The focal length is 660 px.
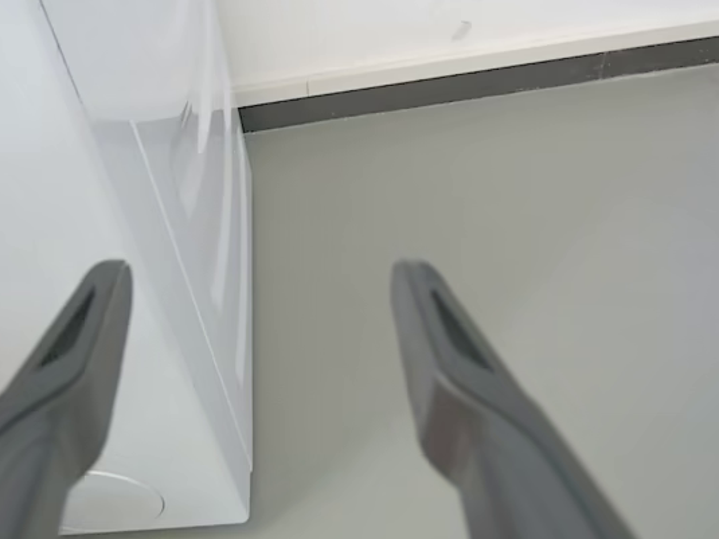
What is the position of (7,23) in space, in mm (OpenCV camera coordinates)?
(-126, -89, 218)

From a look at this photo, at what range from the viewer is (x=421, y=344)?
0.329ft

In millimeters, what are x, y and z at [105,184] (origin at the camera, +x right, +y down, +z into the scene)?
(-111, -37, 277)

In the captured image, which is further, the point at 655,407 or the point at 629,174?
the point at 629,174

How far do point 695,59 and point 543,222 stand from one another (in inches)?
15.35

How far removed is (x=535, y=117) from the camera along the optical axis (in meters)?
0.94

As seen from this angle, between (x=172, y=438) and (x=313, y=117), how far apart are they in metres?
0.64

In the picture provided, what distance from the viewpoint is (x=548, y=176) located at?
84.9 cm

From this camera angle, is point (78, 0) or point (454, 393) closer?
point (454, 393)

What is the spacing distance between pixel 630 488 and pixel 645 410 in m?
0.08

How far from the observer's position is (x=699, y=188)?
32.09 inches

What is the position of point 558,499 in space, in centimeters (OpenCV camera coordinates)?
(2.1, 2.5, 7.7)

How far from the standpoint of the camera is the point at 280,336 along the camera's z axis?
0.70m

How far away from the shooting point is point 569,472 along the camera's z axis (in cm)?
8.0

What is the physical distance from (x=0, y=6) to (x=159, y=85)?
182 mm

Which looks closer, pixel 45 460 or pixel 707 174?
pixel 45 460

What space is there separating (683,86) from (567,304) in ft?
1.43

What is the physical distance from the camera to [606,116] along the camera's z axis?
0.93m

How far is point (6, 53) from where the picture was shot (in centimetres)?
22.5

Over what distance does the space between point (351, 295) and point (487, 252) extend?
0.16m

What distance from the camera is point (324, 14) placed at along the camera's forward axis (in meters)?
0.85

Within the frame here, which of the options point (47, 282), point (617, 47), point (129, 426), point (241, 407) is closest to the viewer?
point (47, 282)

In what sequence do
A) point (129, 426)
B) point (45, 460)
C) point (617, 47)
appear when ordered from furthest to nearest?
point (617, 47), point (129, 426), point (45, 460)
